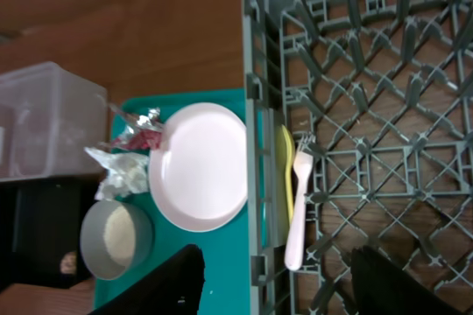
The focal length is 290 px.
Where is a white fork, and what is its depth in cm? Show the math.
Location: (299, 210)
Opposite edges: (292, 270), (304, 152)
Apparent size = √((304 − 292)² + (270 − 152)²) = 119 px
Actual size ≈ 13.5 cm
Depth = focal length × actual size / apparent size = 290 × 13.5 / 119 = 32.9 cm
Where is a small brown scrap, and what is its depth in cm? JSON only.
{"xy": [70, 262], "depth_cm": 48.8}
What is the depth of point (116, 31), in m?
0.547
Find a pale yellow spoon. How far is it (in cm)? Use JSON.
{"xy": [287, 171], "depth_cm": 34.3}
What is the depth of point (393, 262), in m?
0.315
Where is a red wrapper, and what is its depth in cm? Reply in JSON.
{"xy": [140, 131], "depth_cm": 42.8}
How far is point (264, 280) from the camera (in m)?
0.289
